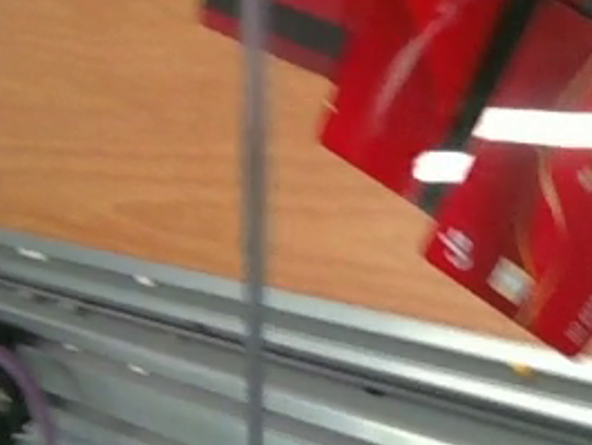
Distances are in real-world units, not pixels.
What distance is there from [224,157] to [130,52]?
0.170ft

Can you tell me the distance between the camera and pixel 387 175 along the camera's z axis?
0.26 meters

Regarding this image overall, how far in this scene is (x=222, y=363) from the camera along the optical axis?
0.34 m

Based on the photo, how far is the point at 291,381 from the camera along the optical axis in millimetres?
318

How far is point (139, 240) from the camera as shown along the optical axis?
0.34 meters

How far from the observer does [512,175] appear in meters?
0.24

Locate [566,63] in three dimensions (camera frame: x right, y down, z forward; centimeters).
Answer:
(6.6, -3.9, 21.7)

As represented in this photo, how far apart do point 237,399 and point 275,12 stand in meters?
0.15

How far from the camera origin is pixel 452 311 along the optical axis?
26.6cm

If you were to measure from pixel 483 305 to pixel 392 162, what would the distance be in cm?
4.9

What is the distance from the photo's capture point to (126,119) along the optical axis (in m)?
0.32

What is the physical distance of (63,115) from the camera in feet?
1.12

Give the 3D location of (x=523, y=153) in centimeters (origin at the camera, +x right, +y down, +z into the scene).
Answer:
(5.9, -1.8, 23.2)

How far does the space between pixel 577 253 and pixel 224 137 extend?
4.75 inches

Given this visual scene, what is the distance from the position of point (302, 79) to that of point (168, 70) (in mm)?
56

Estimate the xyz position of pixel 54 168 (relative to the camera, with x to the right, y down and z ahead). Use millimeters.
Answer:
(-99, -22, 355)

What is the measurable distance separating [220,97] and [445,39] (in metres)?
0.09

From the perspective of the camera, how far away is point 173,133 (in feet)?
1.01
